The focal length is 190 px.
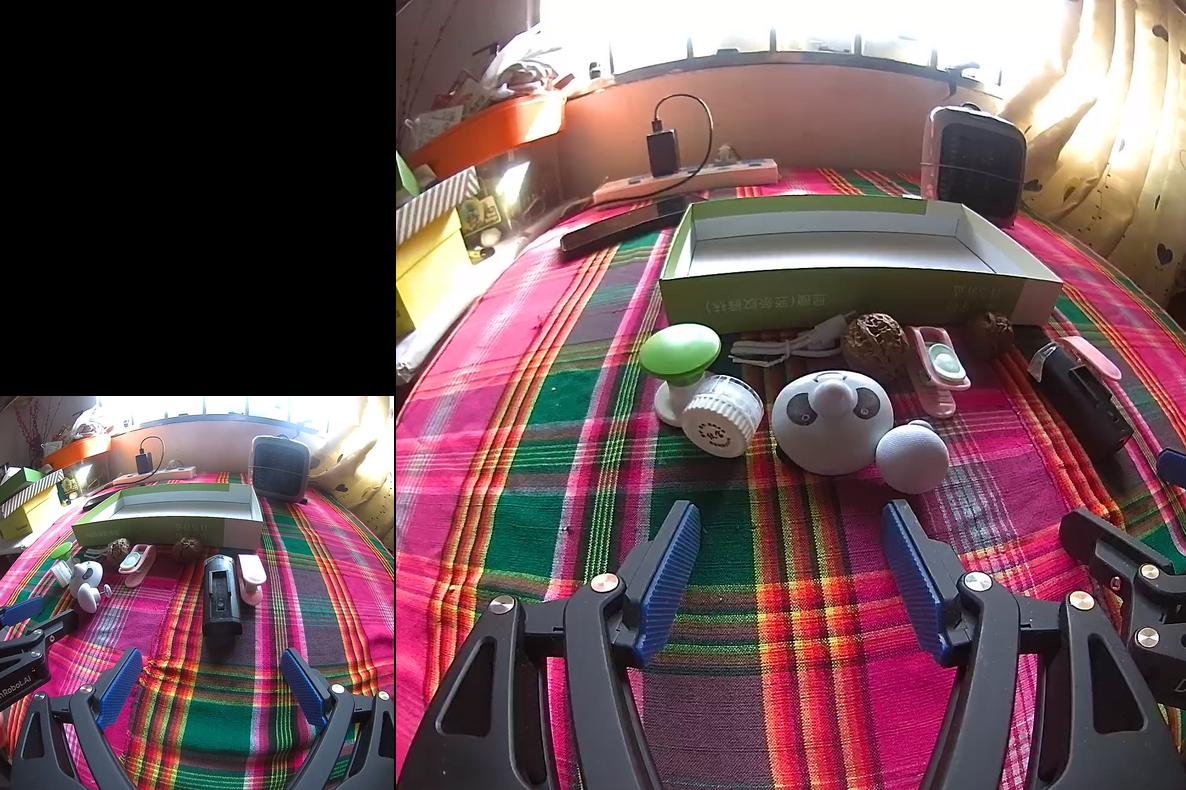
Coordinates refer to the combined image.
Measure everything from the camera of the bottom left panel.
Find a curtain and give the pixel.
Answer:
[393,487]

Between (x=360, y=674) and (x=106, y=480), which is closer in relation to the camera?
(x=360, y=674)

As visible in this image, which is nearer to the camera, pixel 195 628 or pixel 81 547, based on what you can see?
pixel 195 628

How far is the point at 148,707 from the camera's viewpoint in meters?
0.095

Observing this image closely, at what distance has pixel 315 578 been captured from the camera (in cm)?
16.1

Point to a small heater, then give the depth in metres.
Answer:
(281, 469), 0.261 metres

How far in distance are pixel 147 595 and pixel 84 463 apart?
643mm

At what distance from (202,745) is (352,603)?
0.579 feet

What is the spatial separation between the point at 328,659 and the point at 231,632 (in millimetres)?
78

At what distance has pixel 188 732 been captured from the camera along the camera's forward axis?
84 millimetres

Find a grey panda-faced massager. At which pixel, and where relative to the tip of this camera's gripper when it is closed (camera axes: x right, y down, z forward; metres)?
[87,578], offset (-0.112, -0.055, 0.025)

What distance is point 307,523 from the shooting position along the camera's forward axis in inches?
9.67

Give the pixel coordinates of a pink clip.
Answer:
(137, 564)

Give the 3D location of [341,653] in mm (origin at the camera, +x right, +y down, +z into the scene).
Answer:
(109, 46, 105)

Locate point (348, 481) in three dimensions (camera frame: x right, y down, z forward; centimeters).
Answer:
(45.6, -35.5, 35.1)

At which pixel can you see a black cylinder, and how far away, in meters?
(222,599), 0.123 meters

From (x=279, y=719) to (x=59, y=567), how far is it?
23.7 centimetres

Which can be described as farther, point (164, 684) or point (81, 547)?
point (81, 547)

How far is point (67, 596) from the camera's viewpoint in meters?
0.165

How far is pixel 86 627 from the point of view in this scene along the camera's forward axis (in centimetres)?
13.8

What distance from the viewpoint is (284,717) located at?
83 mm

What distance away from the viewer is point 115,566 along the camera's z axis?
19.0cm

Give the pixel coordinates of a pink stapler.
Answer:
(252,578)
